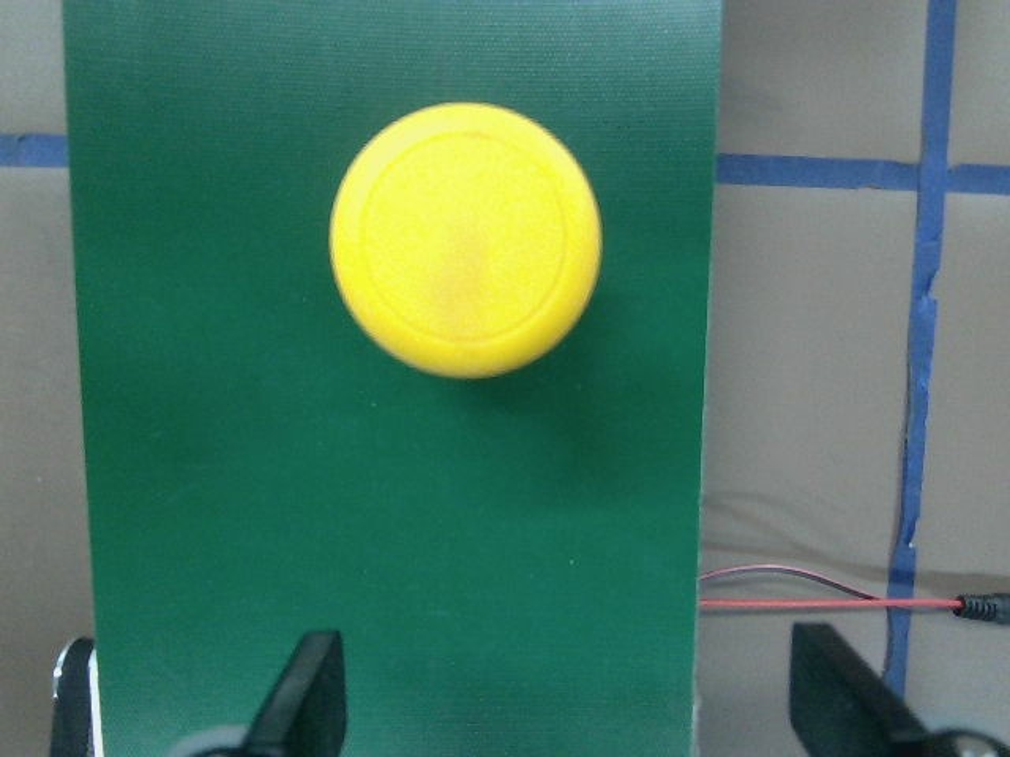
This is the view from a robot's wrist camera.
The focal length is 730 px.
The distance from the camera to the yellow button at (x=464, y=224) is 0.129 m.
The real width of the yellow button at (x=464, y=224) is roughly 0.049 m.
